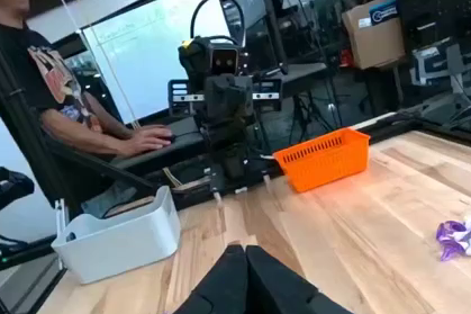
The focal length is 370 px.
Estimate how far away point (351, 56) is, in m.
2.540
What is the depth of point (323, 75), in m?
1.103
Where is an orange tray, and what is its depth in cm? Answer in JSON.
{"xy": [331, 158], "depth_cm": 61.3}
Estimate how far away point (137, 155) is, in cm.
120.1
